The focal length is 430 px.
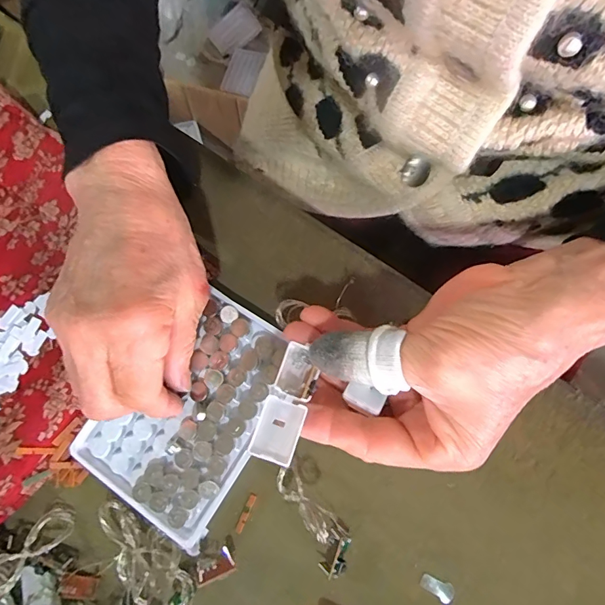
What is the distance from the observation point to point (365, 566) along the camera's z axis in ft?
0.764

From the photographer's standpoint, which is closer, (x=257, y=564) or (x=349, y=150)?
(x=257, y=564)

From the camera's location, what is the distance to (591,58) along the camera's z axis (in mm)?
156

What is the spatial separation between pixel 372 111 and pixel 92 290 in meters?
0.170

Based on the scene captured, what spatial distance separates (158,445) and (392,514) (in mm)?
139

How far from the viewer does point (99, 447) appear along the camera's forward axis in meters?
0.255

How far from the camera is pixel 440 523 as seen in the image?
23.2cm

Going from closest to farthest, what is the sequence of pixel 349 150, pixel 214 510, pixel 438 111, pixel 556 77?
pixel 556 77 → pixel 438 111 → pixel 214 510 → pixel 349 150

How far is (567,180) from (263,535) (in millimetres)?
281

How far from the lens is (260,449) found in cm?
18.8

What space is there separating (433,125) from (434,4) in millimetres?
61

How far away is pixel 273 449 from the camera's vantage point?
7.37 inches

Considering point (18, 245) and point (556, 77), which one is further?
point (18, 245)

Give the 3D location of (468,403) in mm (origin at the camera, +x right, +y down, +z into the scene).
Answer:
(68, 41, 175)

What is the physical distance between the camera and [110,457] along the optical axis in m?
0.253

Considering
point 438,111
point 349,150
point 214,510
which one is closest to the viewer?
point 438,111

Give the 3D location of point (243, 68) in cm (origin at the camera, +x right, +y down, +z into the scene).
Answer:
(-16.4, -64.5, 117.7)

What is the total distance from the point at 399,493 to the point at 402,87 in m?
0.214

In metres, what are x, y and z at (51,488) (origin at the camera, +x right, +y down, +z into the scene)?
(-0.154, 0.114, 0.261)

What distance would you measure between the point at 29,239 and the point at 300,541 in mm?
263

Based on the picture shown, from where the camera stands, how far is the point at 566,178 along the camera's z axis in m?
0.266

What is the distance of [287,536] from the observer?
0.789ft

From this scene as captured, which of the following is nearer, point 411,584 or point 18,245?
point 411,584
